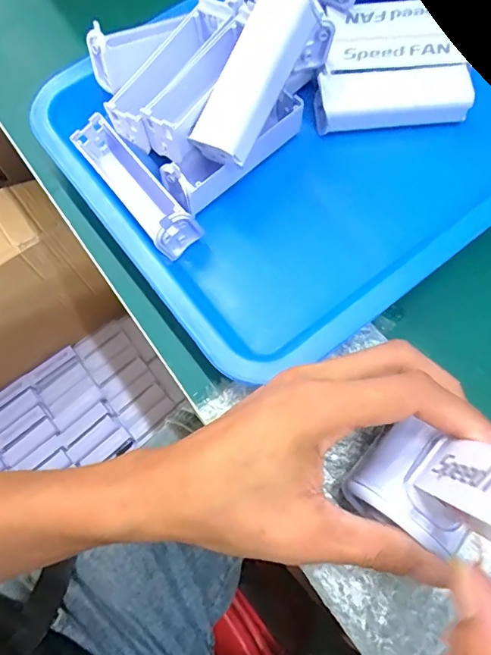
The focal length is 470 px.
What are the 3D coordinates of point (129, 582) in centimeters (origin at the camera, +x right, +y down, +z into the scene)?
(-9.6, 21.1, 39.3)

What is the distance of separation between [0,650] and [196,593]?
163 millimetres

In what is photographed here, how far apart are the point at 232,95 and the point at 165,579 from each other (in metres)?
0.381

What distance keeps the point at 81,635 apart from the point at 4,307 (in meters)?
0.522

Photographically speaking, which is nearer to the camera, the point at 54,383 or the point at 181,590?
the point at 181,590

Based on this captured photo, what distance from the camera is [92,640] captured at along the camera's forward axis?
1.206ft

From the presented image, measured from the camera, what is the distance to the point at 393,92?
32.4 cm

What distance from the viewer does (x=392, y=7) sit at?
13.67 inches

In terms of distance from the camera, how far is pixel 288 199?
34.1 centimetres

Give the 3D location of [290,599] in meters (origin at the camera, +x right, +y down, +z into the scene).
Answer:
(0.081, 0.487, 0.851)

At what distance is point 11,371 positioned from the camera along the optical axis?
901 millimetres

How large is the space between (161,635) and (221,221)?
33.4 cm

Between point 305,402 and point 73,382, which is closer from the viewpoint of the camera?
point 305,402

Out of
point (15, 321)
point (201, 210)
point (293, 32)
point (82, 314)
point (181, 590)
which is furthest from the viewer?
point (82, 314)

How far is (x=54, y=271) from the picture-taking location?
746mm

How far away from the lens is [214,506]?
7.94 inches

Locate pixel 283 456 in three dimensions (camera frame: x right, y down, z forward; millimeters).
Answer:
(16, 54, 198)

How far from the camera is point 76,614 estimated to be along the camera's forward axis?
375 millimetres

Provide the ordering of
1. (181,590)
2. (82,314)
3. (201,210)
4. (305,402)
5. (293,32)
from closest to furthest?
(305,402) < (293,32) < (201,210) < (181,590) < (82,314)

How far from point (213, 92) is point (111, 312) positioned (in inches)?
29.13

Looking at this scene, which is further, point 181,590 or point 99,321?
point 99,321

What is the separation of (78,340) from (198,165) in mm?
720

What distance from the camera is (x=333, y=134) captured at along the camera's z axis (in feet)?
1.105
